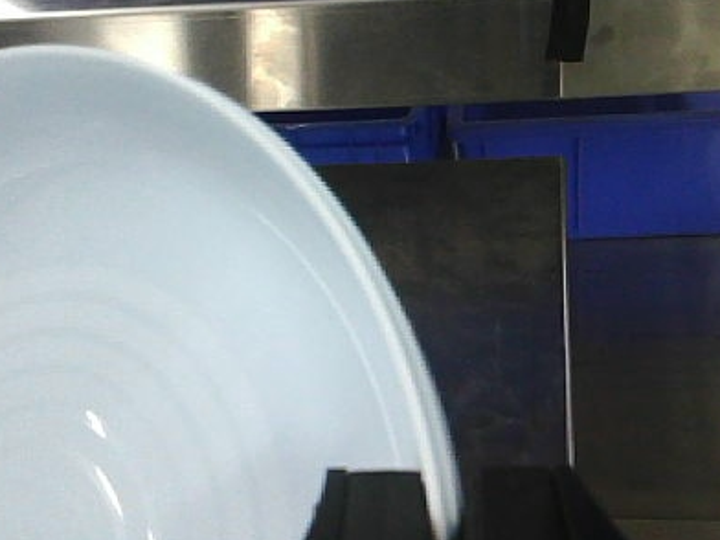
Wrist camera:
Query: From where the camera stands, is the surface at [708, 202] or the plate at [79, 427] closer?
Result: Out of the surface at [708, 202] and the plate at [79, 427], closest to the camera is the plate at [79, 427].
Query: How far from the camera would you say the surface at [43, 428] is?
Result: In camera coordinates, the surface at [43, 428] has a depth of 20.3 centimeters.
Query: What's farther from the viewpoint: the surface at [599, 32] or the surface at [607, 300]?
Result: Looking at the surface at [599, 32] and the surface at [607, 300], the one further back is the surface at [607, 300].
Query: quick check: the surface at [30, 362] or the surface at [37, 123] closer to cam?
Result: Between the surface at [30, 362] and the surface at [37, 123], the one more in the foreground is the surface at [37, 123].
Query: Could you estimate how far the surface at [294, 300] is from the camera?
Result: The range from the camera to the surface at [294, 300] is 15.9 centimeters.
Query: how far the surface at [599, 32] from the surface at [43, 428]
Result: Measured in 3D, the distance from the surface at [599, 32] to the surface at [43, 428] is 32.4 centimeters.
Query: Compute the norm of the vector from the surface at [607, 300] to the plate at [79, 427].
Result: The vector from the surface at [607, 300] to the plate at [79, 427] has a length of 88.8 centimeters.
